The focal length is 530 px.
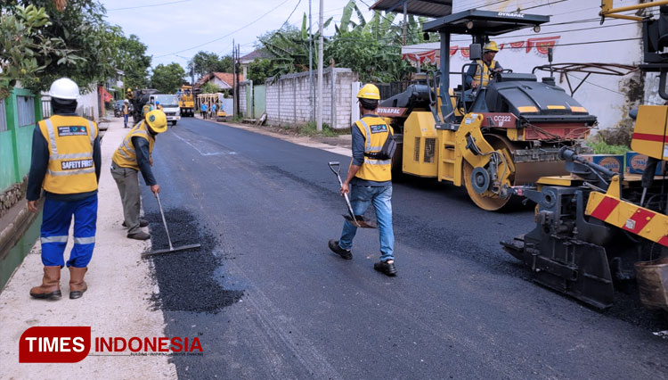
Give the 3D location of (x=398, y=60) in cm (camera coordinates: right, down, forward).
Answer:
(296, -594, 2428)

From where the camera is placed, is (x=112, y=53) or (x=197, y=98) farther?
(x=197, y=98)

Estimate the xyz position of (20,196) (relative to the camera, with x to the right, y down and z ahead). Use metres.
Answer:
(-4.90, 0.10, 8.29)

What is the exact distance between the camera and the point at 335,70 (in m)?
22.3

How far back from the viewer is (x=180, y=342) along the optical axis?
11.8 feet

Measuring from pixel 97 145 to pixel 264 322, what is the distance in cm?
212

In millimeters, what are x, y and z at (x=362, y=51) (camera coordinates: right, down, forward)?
(1280, -6123, 23438)

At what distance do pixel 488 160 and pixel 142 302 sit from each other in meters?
5.06

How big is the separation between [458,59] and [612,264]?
55.8 ft

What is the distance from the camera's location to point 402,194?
908 cm

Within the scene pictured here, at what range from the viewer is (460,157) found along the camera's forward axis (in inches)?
317

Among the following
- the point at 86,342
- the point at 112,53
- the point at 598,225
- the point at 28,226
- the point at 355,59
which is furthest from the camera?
the point at 355,59

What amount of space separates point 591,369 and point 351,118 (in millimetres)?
20152

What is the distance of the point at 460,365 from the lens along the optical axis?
10.8ft

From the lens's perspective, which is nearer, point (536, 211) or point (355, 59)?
point (536, 211)

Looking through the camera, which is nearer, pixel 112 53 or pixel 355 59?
pixel 112 53

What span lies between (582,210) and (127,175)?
4.89 meters

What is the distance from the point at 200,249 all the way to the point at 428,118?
4.92 m

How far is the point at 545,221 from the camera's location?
14.7 ft

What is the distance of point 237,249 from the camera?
5.76 meters

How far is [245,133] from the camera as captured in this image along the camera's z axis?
24688mm

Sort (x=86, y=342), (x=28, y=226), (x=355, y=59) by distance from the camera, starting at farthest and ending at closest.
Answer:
(x=355, y=59) > (x=28, y=226) > (x=86, y=342)

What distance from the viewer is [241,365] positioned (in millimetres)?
3320
